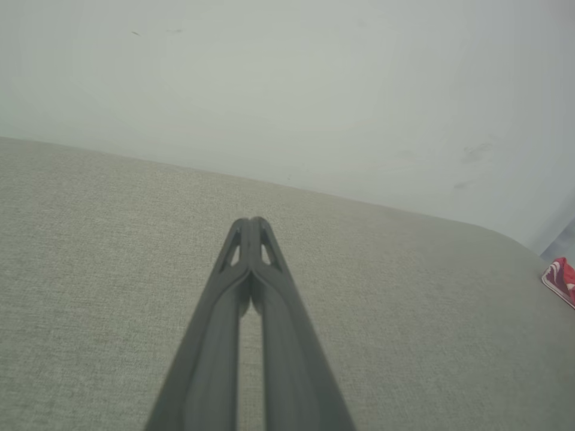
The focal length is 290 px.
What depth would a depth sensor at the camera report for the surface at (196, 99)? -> Its depth is about 58.1 cm.
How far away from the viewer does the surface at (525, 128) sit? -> Depth: 77.9 cm.
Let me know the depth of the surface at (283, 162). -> About 69.9 cm from the camera.
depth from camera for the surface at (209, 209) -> 35.5 cm, roughly.
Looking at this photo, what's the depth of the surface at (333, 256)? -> I'd estimate 35.2 cm.
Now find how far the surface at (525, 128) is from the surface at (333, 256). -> They're about 75.4 cm apart.
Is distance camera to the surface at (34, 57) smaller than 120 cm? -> yes
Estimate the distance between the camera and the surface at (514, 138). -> 79.1 cm or so.
